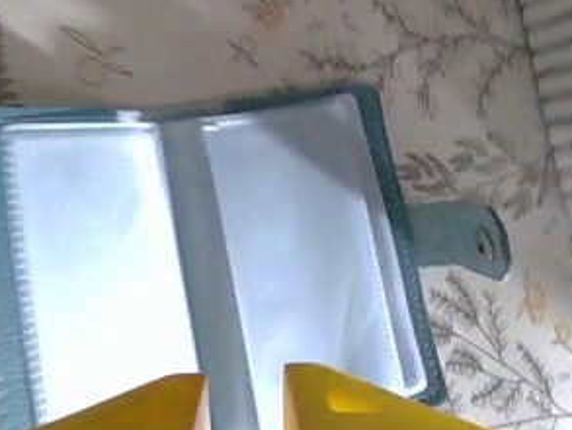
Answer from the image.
Prompt: Looking at this photo, what's the depth of point (239,425) (centimeters)? A rough figure will do.
Response: 20 centimetres.

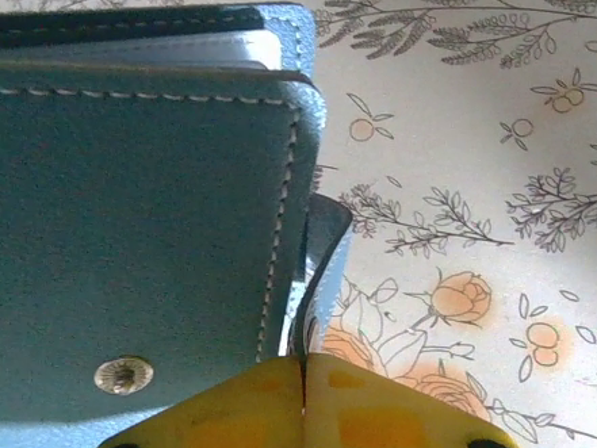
Prompt: Looking at this photo, what's the depth of point (46,356) (centimeters)? A rough figure will do.
Response: 8 centimetres.

